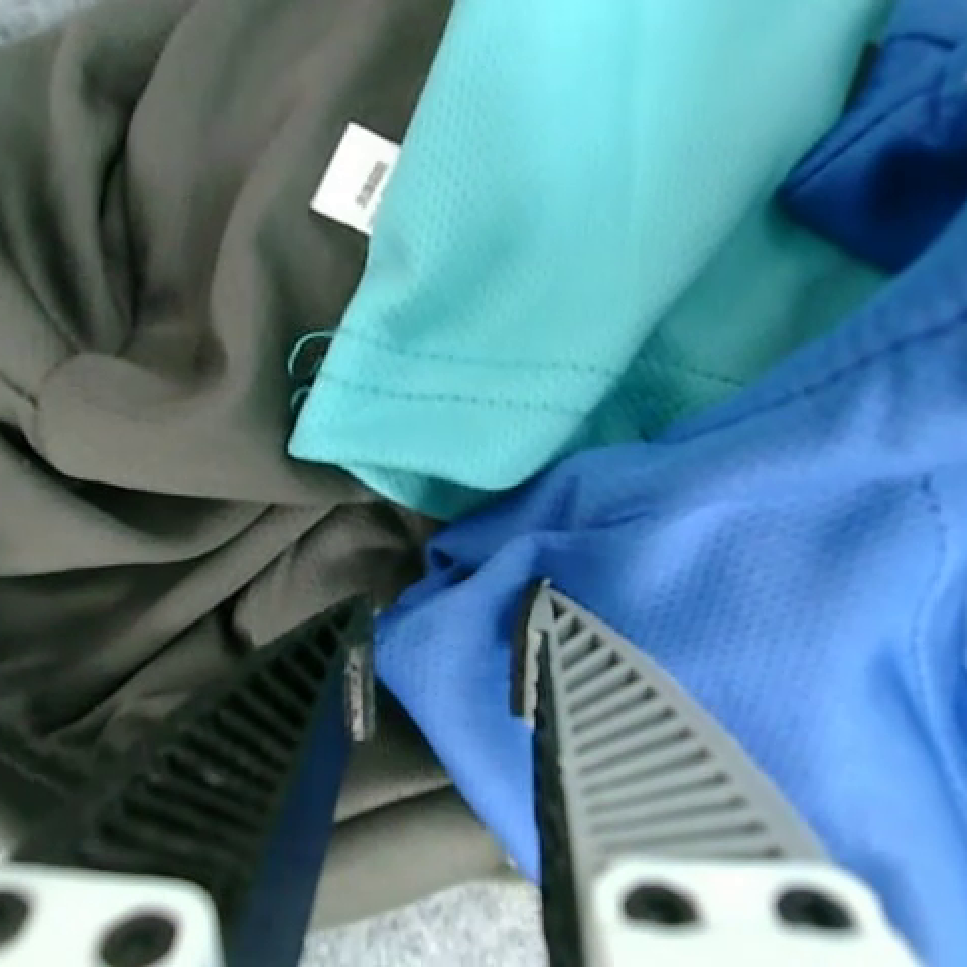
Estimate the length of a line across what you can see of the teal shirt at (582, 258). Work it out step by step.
Physical size ≈ 7.2 cm
Opposite edges: (369, 258), (849, 258)
Apparent size = 849 - 369 = 480 px
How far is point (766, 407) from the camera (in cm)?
11.6
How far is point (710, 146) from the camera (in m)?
0.125
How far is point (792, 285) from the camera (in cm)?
13.7
